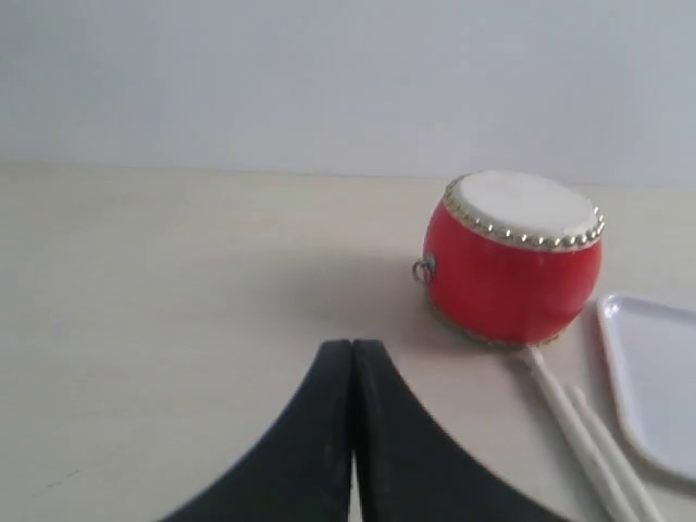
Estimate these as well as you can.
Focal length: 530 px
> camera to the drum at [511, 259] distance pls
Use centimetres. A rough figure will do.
38 cm
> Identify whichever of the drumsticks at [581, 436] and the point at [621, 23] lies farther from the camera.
The point at [621, 23]
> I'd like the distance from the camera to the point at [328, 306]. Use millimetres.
456 mm
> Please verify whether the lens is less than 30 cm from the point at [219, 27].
No
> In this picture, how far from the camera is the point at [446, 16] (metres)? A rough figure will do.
0.60 m
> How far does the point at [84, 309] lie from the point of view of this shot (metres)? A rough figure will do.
0.43 m
